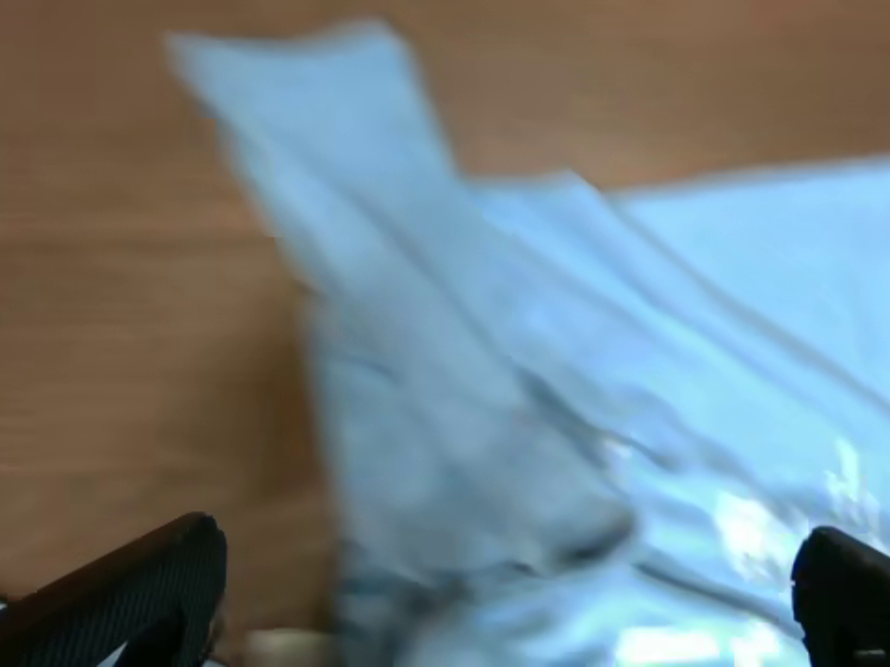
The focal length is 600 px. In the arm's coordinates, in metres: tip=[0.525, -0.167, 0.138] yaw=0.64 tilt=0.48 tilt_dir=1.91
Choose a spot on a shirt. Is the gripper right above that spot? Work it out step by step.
Shirt: at (475, 427)
Spot straight below the gripper: (456, 420)
Offset right in the image: about 0.008 m
Offset up in the image: about -0.002 m
Image right, in the arm's axes = (cos(yaw), sin(yaw)) = (cos(0.64), sin(0.64)) = (0.802, 0.597)
Image up, in the arm's axes = (-sin(yaw), cos(yaw)) = (-0.597, 0.802)
Move = offset right * image right + offset up * image up = 0.008 * (0.802, 0.597) + (-0.002) * (-0.597, 0.802) = (0.008, 0.003) m
Goal = tip + move = (0.525, -0.167) + (0.008, 0.003) = (0.533, -0.164) m
Length of the move = sqrt(0.008^2 + 0.003^2) = 0.009 m
Lined up (within 0.02 m)? 0.009 < 0.02, so yes
